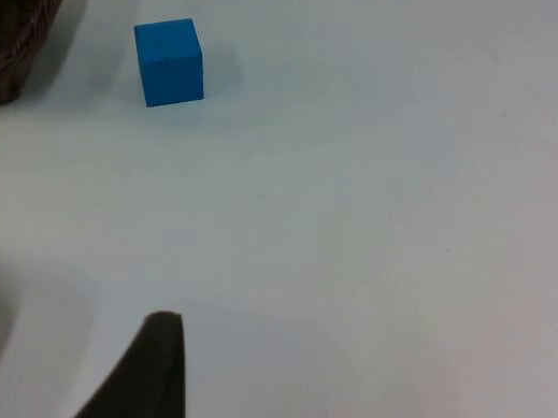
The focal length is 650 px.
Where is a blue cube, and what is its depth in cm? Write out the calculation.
Pixel: (169, 53)
Edges: (165, 21), (176, 102)
Size in the image = √((176 - 165)² + (102 - 21)²) = 82 px
True size ≈ 6.6 cm
Depth = focal length × true size / size in the image = 650 × 6.6 / 82 = 52.3 cm
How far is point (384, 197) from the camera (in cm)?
48.3
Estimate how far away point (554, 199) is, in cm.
48.1
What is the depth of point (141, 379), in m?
0.089
